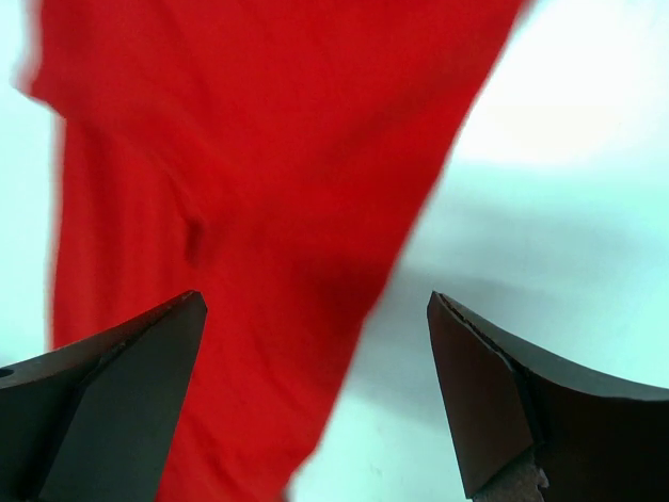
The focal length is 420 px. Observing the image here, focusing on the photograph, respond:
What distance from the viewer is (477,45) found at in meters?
0.182

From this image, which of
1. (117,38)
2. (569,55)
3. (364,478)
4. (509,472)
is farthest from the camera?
(364,478)

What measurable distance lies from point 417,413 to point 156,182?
201 mm

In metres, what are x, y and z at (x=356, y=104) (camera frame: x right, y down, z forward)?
(0.011, -0.070, 0.200)

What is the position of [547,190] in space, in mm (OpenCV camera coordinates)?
(97, -28, 189)

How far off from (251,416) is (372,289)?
12.2cm

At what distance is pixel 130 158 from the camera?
0.810ft

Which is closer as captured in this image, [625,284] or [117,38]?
[625,284]

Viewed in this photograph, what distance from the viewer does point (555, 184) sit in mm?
187

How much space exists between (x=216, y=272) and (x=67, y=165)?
4.77 inches

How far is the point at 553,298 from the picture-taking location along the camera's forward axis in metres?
0.198

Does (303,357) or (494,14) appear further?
(303,357)

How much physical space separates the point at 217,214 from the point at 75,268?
0.409 ft

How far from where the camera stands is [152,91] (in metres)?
0.233

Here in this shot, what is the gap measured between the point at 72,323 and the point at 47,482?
0.266m

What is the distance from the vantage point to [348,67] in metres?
0.198

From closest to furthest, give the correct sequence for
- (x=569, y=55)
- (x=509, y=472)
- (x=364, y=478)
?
(x=509, y=472) → (x=569, y=55) → (x=364, y=478)

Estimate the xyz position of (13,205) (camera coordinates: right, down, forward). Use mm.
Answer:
(-224, -32, 287)

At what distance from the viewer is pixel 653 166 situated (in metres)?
0.175

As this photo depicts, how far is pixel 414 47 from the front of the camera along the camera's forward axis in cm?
18.8

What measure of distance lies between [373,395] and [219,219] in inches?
5.30

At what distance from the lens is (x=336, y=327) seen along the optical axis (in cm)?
23.4
